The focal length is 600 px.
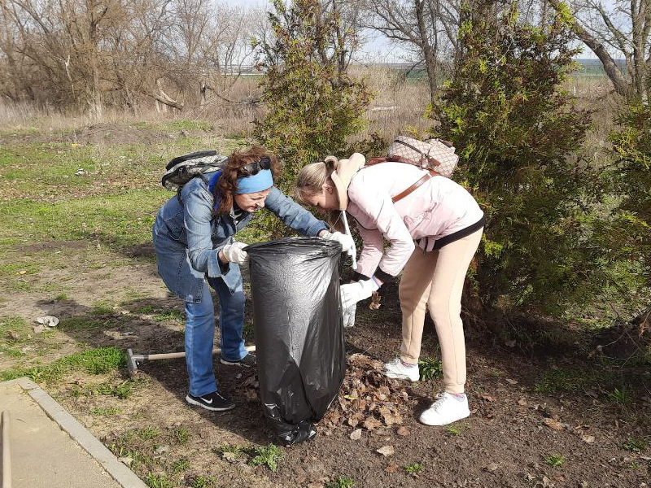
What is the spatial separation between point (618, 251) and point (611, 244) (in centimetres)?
5

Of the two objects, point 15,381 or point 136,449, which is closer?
point 136,449

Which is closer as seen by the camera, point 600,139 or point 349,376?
point 349,376

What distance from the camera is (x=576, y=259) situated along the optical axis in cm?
367

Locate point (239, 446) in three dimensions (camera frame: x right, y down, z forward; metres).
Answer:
(-0.44, 1.04, 3.08)

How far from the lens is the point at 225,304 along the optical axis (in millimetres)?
3836

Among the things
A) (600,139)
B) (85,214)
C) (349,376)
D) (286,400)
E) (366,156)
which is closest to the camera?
(286,400)

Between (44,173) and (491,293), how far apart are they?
11784 millimetres

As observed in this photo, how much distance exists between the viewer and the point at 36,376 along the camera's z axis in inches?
154

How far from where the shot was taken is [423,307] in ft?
11.8

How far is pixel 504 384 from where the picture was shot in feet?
12.2

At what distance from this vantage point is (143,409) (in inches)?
138

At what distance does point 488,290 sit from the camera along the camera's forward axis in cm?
415

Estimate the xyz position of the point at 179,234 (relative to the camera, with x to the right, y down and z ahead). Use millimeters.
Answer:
(-826, -53, 3408)

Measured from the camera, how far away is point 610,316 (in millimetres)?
4660

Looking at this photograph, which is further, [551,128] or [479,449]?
[551,128]

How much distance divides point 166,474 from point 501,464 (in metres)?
1.59

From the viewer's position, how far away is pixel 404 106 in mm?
20219

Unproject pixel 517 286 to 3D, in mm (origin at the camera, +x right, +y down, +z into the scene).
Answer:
(1276, 284, 4012)

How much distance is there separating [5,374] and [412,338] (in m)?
2.66

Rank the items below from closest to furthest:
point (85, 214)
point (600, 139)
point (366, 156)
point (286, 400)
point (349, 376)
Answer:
point (286, 400)
point (349, 376)
point (366, 156)
point (600, 139)
point (85, 214)

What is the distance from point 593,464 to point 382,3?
18769 millimetres

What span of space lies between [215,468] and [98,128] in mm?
18597
